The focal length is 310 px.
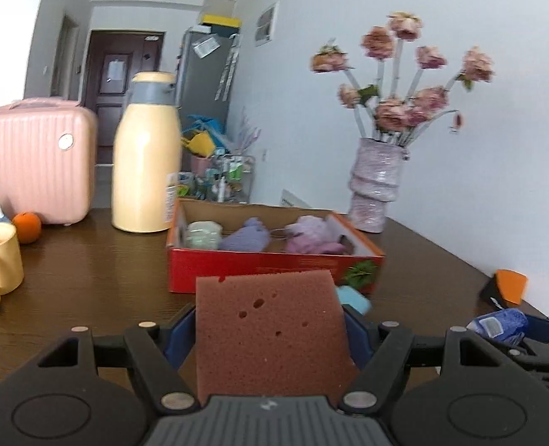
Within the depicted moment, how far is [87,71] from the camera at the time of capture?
3.67m

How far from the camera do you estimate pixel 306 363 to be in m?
0.11

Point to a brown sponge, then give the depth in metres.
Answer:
[273, 334], 0.118 metres

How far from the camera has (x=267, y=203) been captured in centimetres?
205.2

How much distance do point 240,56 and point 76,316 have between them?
9.889ft

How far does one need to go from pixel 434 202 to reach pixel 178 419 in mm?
939

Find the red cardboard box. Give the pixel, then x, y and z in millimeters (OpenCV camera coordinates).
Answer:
(245, 262), at (-40, 54, 420)

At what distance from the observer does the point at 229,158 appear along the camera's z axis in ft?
7.66

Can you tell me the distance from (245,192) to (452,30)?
6.101 ft

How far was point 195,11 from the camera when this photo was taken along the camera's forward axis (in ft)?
12.61

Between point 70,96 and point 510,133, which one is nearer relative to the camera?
point 510,133

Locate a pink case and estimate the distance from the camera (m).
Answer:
(28,159), 0.446 m

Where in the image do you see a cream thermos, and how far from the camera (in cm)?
[147, 155], 53.9 cm

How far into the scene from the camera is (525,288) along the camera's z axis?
1.802ft

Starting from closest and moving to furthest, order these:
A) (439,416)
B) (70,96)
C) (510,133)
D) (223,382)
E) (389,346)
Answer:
(439,416), (389,346), (223,382), (510,133), (70,96)

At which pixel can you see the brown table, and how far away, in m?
[106, 280], 0.407 m

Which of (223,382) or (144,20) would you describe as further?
(144,20)

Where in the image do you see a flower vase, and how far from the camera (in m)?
(377, 186), 0.763 m

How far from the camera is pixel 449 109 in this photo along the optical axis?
769 millimetres

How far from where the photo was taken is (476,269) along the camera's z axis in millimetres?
682

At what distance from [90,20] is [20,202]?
4.74 m

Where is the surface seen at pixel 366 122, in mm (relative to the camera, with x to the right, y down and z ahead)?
(369, -404, 1167)

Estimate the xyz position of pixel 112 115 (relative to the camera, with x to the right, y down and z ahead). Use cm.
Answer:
(-244.1, -164.9, 406.9)
